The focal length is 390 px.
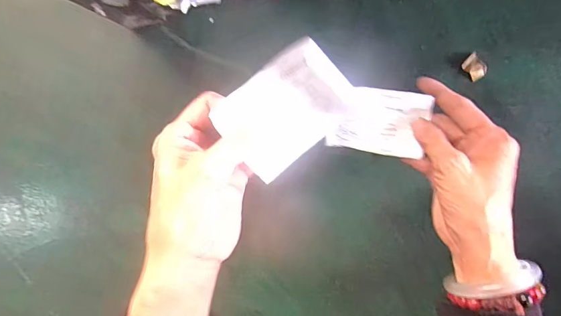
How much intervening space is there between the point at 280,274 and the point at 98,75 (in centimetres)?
32.4

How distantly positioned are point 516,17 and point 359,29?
16.6 cm

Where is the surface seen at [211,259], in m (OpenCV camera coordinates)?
(-0.044, 0.065, 0.252)

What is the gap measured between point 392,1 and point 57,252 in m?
0.50

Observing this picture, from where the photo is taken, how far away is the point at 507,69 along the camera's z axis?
0.41 meters

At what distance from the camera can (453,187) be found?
0.879ft

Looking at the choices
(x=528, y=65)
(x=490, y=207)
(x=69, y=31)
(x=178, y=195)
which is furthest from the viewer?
(x=69, y=31)

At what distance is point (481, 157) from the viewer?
0.27 m

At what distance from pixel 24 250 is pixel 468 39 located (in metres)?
0.58

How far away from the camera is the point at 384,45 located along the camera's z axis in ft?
1.41

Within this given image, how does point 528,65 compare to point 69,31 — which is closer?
point 528,65

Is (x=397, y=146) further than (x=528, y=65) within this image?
No

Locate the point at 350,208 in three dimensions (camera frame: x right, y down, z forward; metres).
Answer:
(0.081, 0.058, 0.444)

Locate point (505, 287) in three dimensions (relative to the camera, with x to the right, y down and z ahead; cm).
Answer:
(14.6, 8.4, 24.7)

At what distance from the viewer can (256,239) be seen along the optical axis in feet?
1.51

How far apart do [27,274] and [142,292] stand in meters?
0.35

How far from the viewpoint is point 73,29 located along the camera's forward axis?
1.539 ft

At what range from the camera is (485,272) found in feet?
0.84

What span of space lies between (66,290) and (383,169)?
410mm

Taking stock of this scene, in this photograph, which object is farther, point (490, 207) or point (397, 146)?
point (397, 146)

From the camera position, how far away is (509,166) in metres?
0.27

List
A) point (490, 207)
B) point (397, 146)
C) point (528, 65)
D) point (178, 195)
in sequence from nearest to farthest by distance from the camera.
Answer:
point (178, 195), point (490, 207), point (397, 146), point (528, 65)

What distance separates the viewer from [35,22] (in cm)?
47.9
